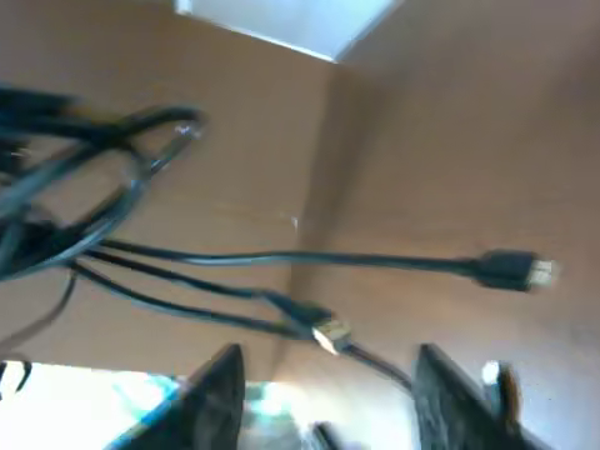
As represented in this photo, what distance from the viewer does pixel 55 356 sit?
917 mm

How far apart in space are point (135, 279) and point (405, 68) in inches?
28.67

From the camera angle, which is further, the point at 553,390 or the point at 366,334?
the point at 366,334

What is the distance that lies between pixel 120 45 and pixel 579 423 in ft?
3.336

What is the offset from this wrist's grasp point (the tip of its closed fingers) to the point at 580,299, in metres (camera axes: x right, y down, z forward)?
(0.196, 0.019, 0.182)

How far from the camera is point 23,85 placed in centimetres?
87.0

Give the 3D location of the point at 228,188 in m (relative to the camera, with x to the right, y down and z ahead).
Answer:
(-0.167, -0.087, 0.974)

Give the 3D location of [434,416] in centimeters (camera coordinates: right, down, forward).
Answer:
(2.3, 3.3, 6.9)

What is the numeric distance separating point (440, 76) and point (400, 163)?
0.128 metres

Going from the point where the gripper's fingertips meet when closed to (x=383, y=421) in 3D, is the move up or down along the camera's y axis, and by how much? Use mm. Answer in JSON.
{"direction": "down", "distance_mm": 209}

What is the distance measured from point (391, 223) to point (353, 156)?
231 millimetres

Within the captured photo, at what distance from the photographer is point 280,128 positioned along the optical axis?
3.281ft

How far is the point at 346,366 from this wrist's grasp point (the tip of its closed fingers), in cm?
56.4

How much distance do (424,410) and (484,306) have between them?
0.336 meters

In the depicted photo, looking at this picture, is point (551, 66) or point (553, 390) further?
point (551, 66)

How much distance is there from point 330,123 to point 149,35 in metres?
0.447

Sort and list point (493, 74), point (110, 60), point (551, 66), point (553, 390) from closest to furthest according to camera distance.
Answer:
1. point (553, 390)
2. point (551, 66)
3. point (493, 74)
4. point (110, 60)

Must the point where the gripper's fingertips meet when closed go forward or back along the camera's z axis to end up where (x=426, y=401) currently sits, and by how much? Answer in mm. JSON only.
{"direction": "back", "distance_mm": 25}

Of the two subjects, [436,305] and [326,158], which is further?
[326,158]

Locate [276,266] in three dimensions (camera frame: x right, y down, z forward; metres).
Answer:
(-0.055, 0.103, 1.013)

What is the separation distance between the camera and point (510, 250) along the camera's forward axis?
0.349m

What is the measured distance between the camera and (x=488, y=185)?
1.289 feet

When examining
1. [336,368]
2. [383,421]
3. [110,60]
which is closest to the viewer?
[383,421]

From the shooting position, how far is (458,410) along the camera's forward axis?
0.062 metres

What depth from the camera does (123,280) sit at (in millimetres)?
941

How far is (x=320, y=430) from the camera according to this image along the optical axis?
0.656 meters

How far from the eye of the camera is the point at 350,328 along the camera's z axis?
0.634 m
